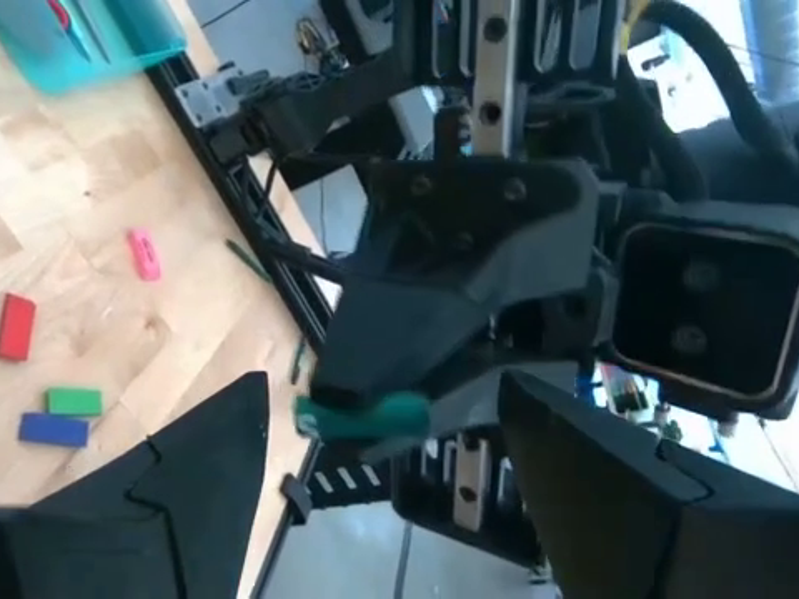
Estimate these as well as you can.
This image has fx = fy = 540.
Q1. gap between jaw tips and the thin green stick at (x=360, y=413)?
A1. Around 12 mm, I'd say.

